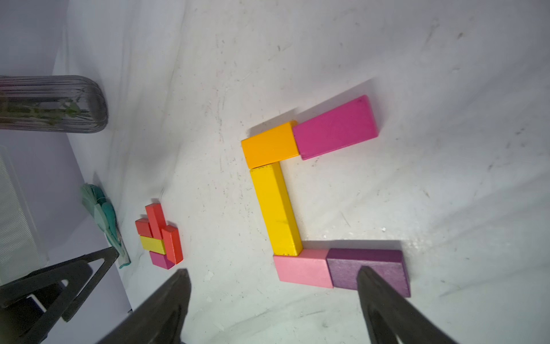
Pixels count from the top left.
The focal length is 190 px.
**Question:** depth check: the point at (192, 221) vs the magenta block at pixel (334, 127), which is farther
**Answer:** point at (192, 221)

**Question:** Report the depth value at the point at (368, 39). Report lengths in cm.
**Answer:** 13.7

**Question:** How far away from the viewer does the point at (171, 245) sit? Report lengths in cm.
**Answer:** 33.7

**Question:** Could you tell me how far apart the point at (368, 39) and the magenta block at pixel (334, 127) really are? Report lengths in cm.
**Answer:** 6.1

